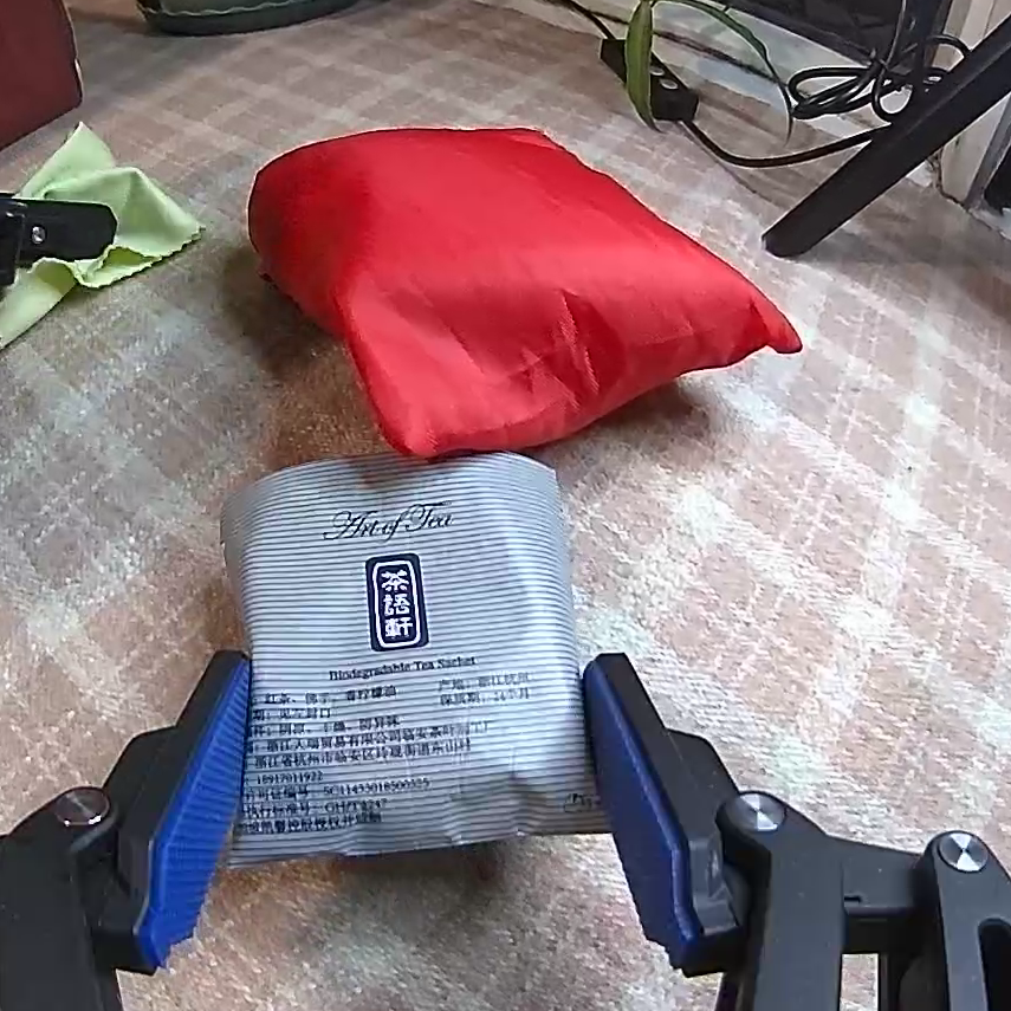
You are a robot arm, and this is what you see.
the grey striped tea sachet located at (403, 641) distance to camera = 11.7 centimetres
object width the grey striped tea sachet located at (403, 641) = 5.3 centimetres
